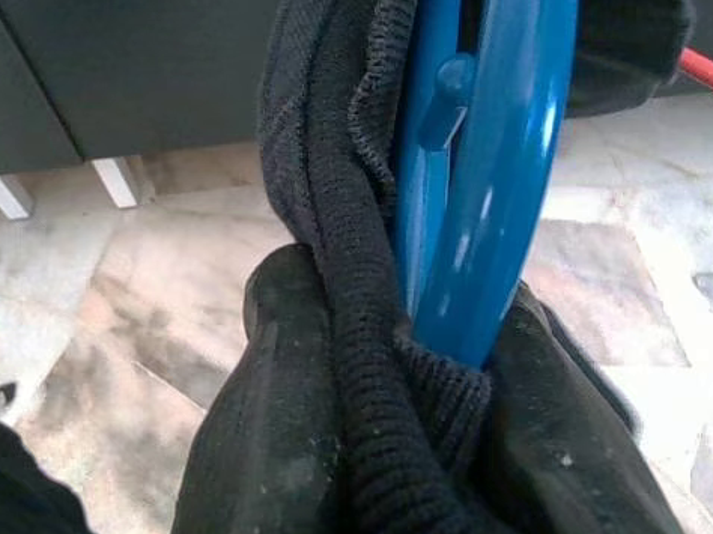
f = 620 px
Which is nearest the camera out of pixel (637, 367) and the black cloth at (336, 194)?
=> the black cloth at (336, 194)
